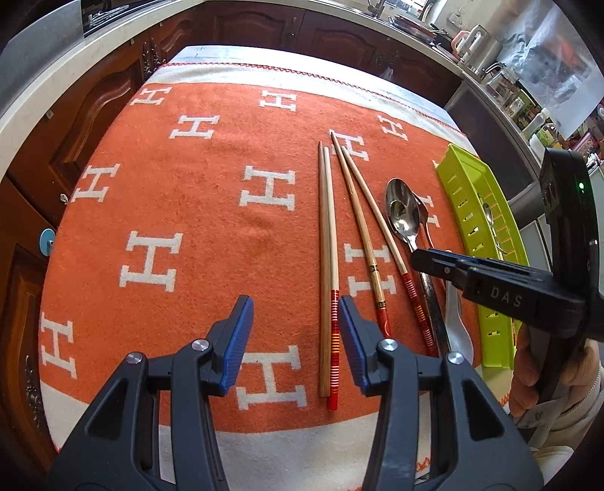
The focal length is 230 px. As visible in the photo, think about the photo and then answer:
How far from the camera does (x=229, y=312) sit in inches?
5.78

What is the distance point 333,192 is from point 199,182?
0.123 m

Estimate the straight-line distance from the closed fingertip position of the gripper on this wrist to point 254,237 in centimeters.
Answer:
6.4

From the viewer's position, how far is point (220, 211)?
0.178m

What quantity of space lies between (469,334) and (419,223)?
0.138 metres

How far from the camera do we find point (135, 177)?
0.170 m

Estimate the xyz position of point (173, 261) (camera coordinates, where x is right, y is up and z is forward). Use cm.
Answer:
(-8.8, -1.7, 15.2)

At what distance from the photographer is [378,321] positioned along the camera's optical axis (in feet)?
0.547

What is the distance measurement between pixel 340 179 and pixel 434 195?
0.139m

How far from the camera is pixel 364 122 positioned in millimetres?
290

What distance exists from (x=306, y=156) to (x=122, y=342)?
0.233 meters

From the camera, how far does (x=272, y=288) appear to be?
162mm

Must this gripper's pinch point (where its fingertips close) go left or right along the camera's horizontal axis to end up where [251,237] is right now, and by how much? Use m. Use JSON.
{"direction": "left", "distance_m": 0.033}

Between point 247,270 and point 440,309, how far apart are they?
185 mm

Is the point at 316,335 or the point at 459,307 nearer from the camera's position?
the point at 316,335

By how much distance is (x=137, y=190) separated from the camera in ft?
0.545

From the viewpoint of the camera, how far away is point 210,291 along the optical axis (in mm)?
150

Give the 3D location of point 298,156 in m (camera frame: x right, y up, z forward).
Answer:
(0.002, 0.081, 0.224)

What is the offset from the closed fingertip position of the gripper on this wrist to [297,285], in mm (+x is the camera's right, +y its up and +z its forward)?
(2, 0, 37)

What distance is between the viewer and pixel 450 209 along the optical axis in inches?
10.16

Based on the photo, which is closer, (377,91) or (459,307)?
(459,307)

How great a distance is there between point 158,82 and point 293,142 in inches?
9.23

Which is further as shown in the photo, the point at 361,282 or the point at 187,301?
the point at 361,282

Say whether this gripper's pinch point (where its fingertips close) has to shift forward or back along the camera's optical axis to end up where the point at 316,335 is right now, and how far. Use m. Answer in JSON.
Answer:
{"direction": "forward", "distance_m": 0.023}

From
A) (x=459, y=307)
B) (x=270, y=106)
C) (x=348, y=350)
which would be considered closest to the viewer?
(x=348, y=350)

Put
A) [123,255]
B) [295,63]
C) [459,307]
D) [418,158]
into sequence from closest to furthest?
1. [123,255]
2. [459,307]
3. [418,158]
4. [295,63]

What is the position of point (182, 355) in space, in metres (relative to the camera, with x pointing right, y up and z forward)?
(-0.040, -0.042, 0.067)
